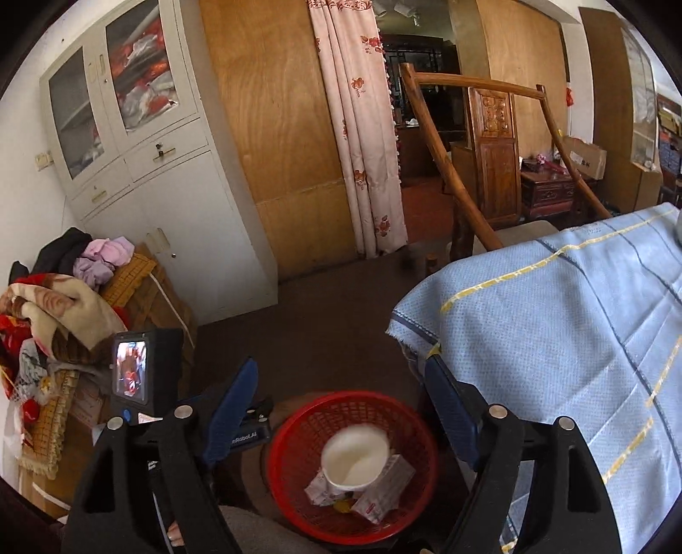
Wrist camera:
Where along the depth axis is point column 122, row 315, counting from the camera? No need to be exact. 64 cm
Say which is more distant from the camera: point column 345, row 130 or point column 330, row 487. Point column 345, row 130
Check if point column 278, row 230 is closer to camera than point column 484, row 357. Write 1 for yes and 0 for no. 0
